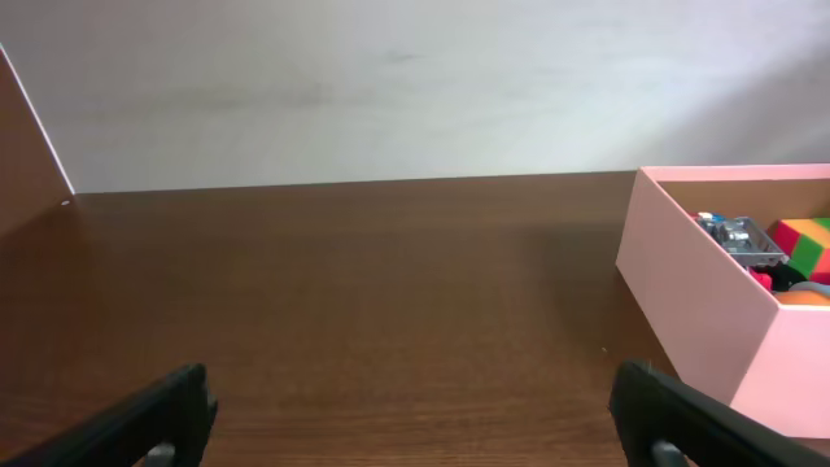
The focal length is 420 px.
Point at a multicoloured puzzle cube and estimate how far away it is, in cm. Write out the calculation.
Position in the image: (802, 234)
Endpoints: (801, 219), (801, 273)
Size in the image = 273 - 219 = 54 px
Real size: about 4.8 cm
Depth = focal length * real size / size in the image = 420 * 4.8 / 54 = 37.3 cm
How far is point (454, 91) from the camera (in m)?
0.568
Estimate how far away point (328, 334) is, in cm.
35.1
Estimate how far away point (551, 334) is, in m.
0.338
